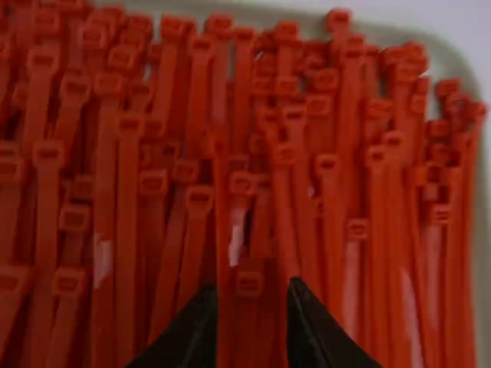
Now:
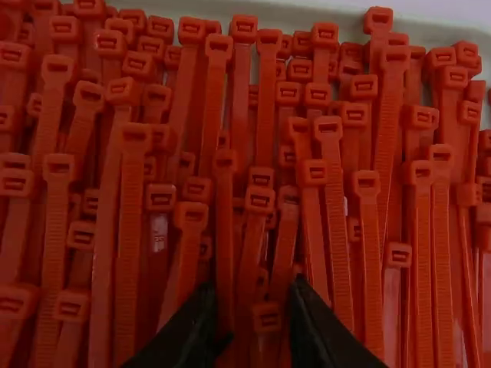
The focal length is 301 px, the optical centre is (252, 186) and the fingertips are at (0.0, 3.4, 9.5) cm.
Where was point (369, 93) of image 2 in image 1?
[330, 86]
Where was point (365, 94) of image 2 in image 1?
[327, 87]
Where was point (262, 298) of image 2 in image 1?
[243, 266]
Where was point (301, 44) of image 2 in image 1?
[268, 41]
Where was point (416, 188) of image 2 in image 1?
[371, 170]
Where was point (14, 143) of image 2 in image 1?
[0, 132]
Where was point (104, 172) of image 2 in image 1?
[97, 159]
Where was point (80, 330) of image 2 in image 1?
[77, 304]
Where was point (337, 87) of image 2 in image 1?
[304, 80]
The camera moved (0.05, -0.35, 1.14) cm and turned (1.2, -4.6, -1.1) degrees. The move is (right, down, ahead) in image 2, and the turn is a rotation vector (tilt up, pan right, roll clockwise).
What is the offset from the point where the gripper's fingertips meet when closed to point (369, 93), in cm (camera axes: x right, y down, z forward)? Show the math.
In image 1: (330, 86)
Lens distortion: small
Without the rotation = (330, 86) rotated by (-1.2, 4.6, 1.1) degrees = (358, 92)
Disparity in x = 358 − 369 = -11 px
Pixels from centre = 358 − 252 = 106 px
Depth = (focal length × move right − pixels from centre × move ahead) / disparity = (301 × 0.05 − 106 × 1.14) / (-11) = (15.05 − 120.84) / (-11) = -105.79 / (-11) = 9.6 cm
Right of the camera = (x − centre x) × depth / focal length = (369 − 252) × 9.6 / 301 = 3.7 cm
Down from the camera = (y − centre y) × depth / focal length = (93 − 186) × 9.6 / 301 = -3.0 cm
Offset = (right, down, depth) − fingertips = (3.7, -3.0, 9.6) − (0.0, 3.4, 9.5) = (3.7, -6.4, 0.1) cm
Would closing now pinch that exact spot? no
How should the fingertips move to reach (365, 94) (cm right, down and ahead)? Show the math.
In image 1: (327, 87)
Lens distortion: small
Without the rotation = (327, 87) rotated by (-1.2, 4.6, 1.1) degrees = (355, 93)
Disparity in x = 355 − 365 = -10 px
Pixels from centre = 355 − 252 = 103 px
Depth = (focal length × move right − pixels from centre × move ahead) / disparity = (301 × 0.05 − 103 × 1.14) / (-10) = (15.05 − 117.42) / (-10) = -102.37 / (-10) = 10.2 cm
Right of the camera = (x − centre x) × depth / focal length = (365 − 252) × 10.2 / 301 = 3.8 cm
Down from the camera = (y − centre y) × depth / focal length = (94 − 186) × 10.2 / 301 = -3.1 cm
Offset = (right, down, depth) − fingertips = (3.8, -3.1, 10.2) − (0.0, 3.4, 9.5) = (3.8, -6.5, 0.7) cm
Would closing now pinch that exact spot? no
